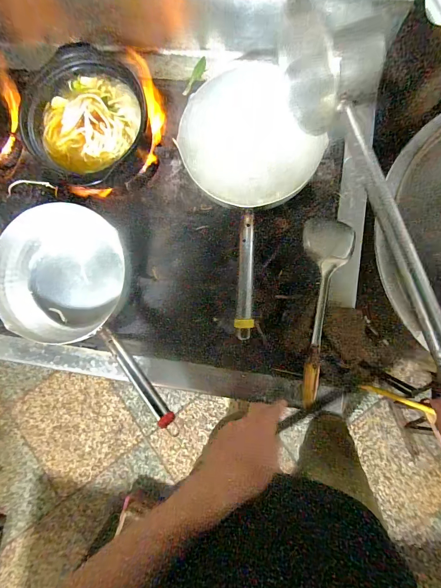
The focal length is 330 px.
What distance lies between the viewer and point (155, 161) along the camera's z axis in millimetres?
628

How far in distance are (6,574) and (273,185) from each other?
196.8 cm

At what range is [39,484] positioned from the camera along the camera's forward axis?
4.804ft

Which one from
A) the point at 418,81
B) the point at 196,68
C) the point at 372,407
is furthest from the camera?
the point at 372,407

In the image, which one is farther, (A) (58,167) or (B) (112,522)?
(B) (112,522)

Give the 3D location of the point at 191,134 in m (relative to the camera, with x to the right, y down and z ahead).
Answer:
(-0.050, -0.277, 0.570)

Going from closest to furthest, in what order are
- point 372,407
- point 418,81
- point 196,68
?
point 418,81 → point 196,68 → point 372,407

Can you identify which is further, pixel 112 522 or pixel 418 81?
pixel 112 522

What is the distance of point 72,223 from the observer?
598 millimetres

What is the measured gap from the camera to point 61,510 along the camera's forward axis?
4.618 ft

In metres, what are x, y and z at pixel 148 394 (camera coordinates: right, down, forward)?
(-0.114, 0.160, 0.518)

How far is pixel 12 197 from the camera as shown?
685 millimetres

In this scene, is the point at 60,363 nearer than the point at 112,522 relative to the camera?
Yes

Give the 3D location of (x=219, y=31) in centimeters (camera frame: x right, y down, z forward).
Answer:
(-0.2, -54.9, 68.4)

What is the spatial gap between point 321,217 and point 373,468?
115.4cm

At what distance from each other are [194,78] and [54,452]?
1489 mm

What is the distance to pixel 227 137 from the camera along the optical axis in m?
0.585

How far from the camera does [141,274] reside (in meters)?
0.622

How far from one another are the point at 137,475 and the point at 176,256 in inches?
46.29

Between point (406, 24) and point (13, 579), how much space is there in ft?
7.492

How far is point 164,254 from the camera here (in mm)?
634

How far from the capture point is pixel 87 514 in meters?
1.420

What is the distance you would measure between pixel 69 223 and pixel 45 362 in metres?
0.280
